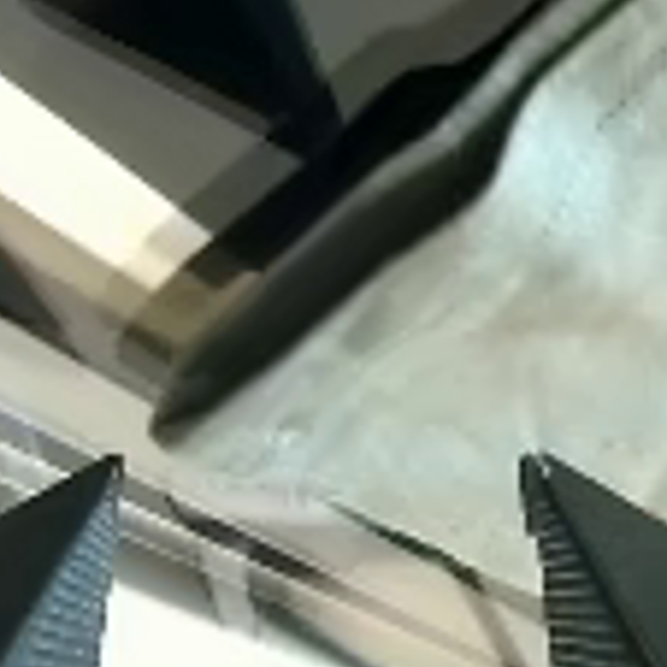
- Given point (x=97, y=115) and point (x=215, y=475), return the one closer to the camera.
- That's point (x=97, y=115).
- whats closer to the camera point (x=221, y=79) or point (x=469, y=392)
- Point (x=221, y=79) is nearer the lens.
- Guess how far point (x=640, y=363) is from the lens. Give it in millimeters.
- Roughly 210 mm.
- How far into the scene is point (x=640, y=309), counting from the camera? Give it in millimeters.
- Approximately 200 mm.
